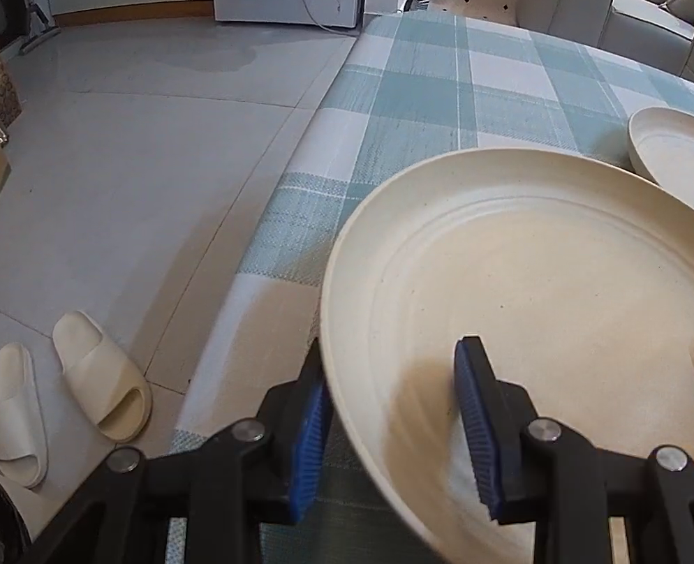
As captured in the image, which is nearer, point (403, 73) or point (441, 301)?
point (441, 301)

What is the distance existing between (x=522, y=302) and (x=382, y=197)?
6.6cm

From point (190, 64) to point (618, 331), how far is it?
5.034ft

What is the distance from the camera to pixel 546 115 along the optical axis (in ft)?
0.94

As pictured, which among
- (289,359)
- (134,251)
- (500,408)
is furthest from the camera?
(134,251)

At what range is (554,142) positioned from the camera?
0.27 metres

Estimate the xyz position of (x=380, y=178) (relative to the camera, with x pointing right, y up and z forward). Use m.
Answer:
(0.018, 0.058, 0.233)

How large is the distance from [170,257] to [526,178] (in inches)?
29.23

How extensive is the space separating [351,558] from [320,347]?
0.08 metres

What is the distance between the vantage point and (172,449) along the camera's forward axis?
143mm

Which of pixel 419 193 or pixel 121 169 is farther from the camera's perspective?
pixel 121 169

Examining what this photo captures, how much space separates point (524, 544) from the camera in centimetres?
8.9

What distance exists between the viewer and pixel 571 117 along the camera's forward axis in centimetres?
28.9

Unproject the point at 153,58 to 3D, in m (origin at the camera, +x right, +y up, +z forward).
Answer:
(-0.756, 0.810, 1.338)

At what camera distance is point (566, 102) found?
1.000 ft

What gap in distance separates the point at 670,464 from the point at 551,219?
0.467 ft

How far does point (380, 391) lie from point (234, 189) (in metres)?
0.86

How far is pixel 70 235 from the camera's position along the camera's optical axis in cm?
81.5

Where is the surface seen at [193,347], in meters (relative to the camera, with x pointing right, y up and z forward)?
(-0.255, -0.111, 0.676)

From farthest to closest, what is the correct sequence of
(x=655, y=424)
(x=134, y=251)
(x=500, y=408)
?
(x=134, y=251), (x=655, y=424), (x=500, y=408)

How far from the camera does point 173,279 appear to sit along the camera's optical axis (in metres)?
0.76

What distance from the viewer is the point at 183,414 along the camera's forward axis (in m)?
0.15

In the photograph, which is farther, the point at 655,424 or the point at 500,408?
the point at 655,424
